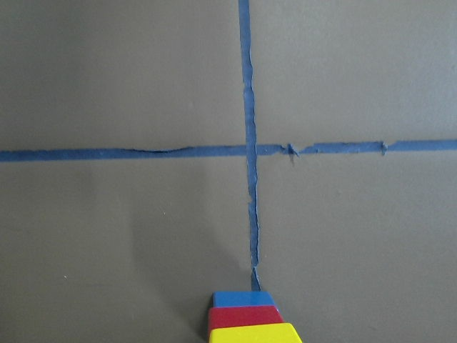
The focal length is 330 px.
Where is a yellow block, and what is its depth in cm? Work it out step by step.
Pixel: (283, 332)
Edge pixels: (211, 332), (296, 332)
Size in pixels = 296 - 211 = 85 px
Real size ~ 5.6 cm
Depth = focal length * real size / size in pixels = 330 * 5.6 / 85 = 21.7 cm
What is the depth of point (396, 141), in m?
0.319
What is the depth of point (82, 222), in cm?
29.5
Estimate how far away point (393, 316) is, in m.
0.309
